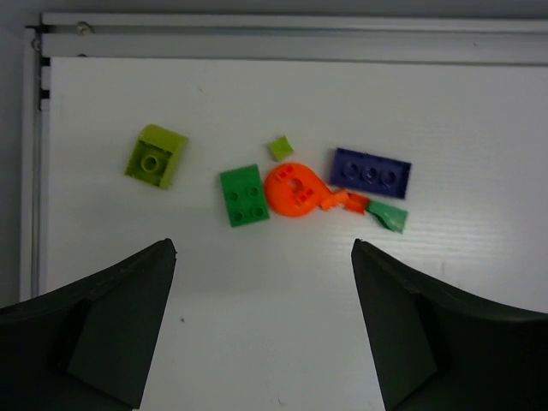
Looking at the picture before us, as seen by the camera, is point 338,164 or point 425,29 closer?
point 338,164

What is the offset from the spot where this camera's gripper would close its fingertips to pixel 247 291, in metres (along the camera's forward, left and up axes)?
(0.133, 0.019, -0.054)

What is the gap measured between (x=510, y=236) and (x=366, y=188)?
13.4 cm

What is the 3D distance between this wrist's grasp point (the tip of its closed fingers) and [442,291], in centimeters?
8.1

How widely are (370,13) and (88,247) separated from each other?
318 mm

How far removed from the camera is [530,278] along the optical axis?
0.286 m

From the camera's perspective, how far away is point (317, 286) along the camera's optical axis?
0.283 m

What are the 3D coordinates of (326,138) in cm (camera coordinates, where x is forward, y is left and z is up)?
(28.5, -4.2, 5.7)

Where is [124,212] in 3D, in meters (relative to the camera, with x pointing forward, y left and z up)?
(0.282, 0.129, -0.006)

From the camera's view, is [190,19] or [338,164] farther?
[190,19]

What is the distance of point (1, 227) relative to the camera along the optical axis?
1.045 ft

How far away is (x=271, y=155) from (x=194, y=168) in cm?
6.6

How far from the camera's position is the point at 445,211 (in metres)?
0.286

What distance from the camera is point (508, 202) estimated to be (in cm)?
28.6

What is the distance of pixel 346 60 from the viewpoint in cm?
29.3

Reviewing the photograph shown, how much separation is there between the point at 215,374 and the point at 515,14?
40.8cm

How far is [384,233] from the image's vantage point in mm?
285

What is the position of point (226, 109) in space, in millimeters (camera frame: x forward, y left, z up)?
(284, 43, 82)

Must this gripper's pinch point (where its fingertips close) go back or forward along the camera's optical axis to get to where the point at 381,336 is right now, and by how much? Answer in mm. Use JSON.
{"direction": "back", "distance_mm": 40}

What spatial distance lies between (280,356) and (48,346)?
241 millimetres

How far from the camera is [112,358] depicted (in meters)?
0.094

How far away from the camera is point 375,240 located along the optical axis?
0.934 ft

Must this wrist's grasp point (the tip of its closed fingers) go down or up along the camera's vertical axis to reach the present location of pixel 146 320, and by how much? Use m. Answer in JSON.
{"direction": "down", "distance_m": 0.022}

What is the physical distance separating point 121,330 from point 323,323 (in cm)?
21.2
